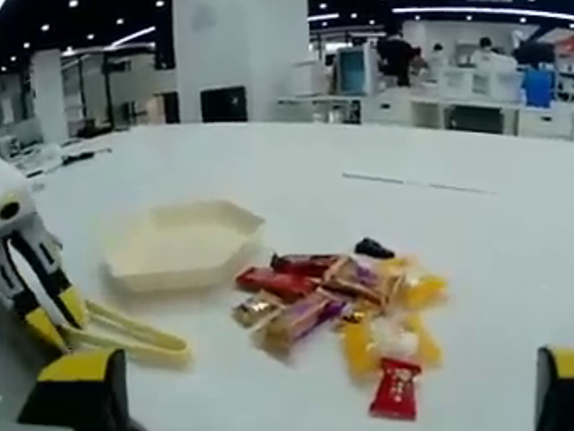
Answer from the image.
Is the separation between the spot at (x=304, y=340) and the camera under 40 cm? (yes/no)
Yes.
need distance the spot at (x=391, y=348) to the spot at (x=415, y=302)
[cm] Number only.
7.9
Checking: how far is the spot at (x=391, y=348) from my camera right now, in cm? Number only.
23.9
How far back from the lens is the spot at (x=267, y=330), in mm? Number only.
286
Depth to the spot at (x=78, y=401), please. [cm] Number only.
7.4
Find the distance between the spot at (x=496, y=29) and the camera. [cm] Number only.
450.6
